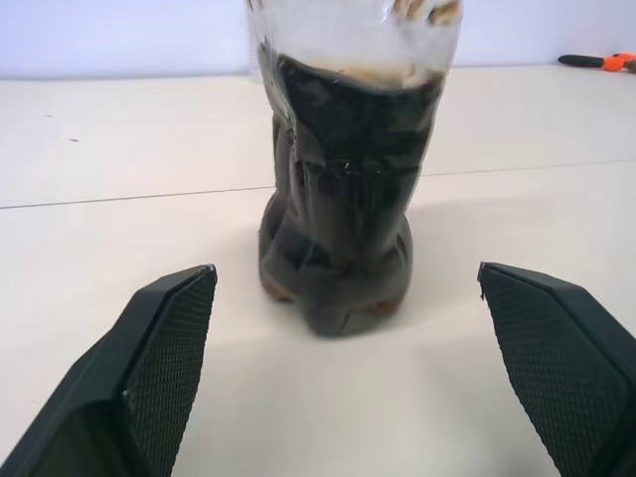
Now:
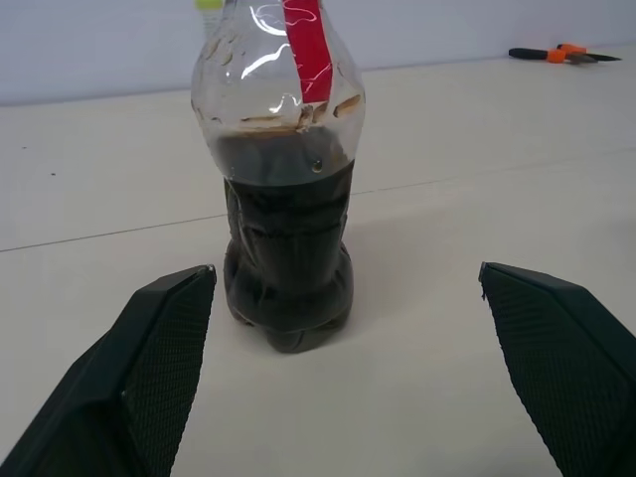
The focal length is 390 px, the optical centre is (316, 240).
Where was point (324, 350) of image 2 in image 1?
[371, 337]
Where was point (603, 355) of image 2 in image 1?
on the gripper
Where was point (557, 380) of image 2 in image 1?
on the gripper
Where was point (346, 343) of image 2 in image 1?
[397, 331]
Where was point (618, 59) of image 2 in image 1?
out of view
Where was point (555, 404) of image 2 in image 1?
on the gripper
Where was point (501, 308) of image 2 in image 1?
on the gripper
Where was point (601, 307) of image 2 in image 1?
on the gripper
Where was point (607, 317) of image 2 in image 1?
on the gripper
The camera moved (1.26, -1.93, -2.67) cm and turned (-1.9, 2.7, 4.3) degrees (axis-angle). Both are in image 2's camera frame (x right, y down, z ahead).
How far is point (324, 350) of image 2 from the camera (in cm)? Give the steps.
Same point in image 1: (371, 337)
Lens distortion: small
Corrected for the turn = (371, 337) rotated by (1.9, -2.7, -4.3) degrees = (359, 319)
Disparity in x = 359 − 324 = 35 px
Pixels from centre = 359 − 316 = 43 px
Depth = (focal length × move right − pixels from centre × move ahead) / disparity = (390 × 1.26 − 43 × (-2.67)) / 35 = (491.4 − (-114.81)) / 35 = 606.21 / 35 = 17.3 cm
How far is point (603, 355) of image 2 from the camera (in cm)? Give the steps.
Same point in image 1: it moves with the camera, so can't triangulate
Estimated depth ≈ 6.1 cm
